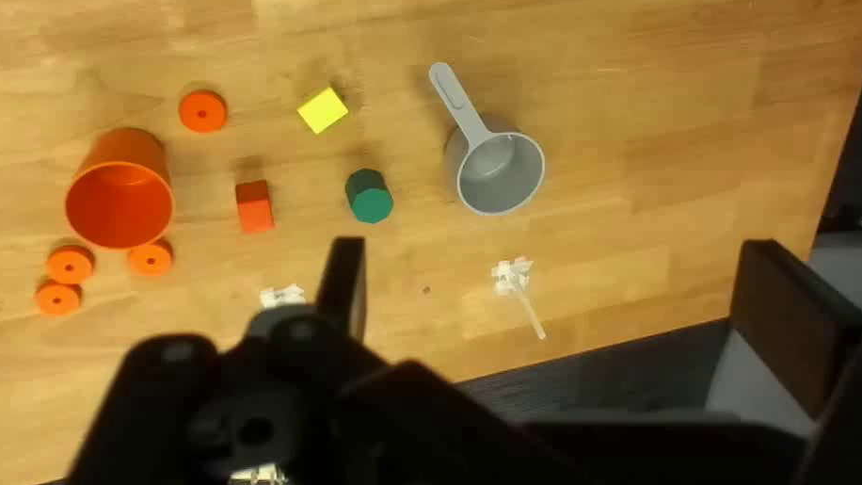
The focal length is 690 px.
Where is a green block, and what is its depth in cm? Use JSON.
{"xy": [370, 197], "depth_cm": 62.3}
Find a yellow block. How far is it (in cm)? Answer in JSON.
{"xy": [323, 110], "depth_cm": 58.2}
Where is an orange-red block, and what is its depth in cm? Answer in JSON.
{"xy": [254, 206], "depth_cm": 60.0}
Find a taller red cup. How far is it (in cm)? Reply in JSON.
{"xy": [120, 201], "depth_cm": 57.2}
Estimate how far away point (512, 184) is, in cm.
67.2
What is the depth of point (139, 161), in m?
0.510
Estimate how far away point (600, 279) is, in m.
0.814
